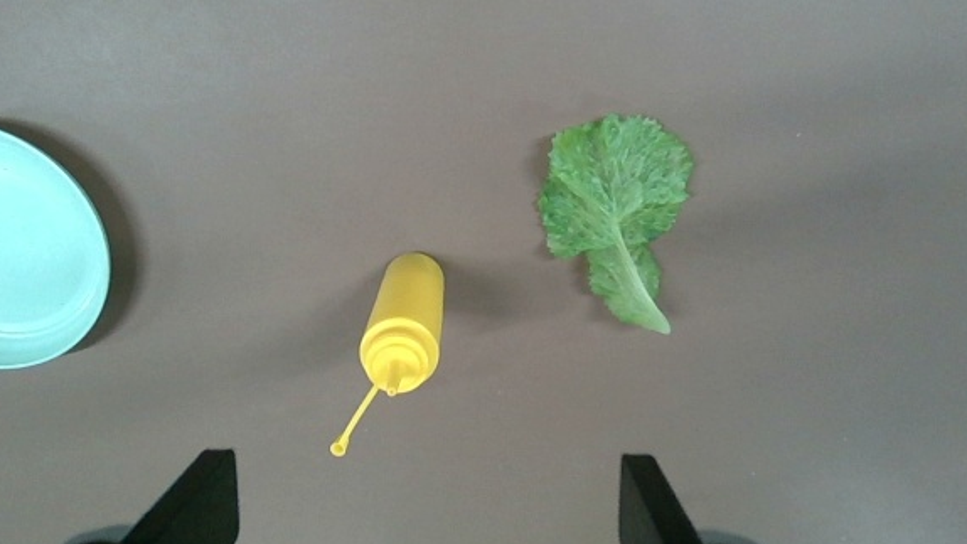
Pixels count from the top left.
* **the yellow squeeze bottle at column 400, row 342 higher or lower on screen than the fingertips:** Higher.
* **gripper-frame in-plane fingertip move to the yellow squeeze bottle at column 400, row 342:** 3.2 cm to the left and 3.0 cm down.
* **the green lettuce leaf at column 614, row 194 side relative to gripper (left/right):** Right.
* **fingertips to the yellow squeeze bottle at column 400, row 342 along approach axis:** 21.7 cm.
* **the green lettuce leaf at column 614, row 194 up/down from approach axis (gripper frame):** 5.0 cm up.
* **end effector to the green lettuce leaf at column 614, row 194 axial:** 32.8 cm.
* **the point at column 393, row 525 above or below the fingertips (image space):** Below.
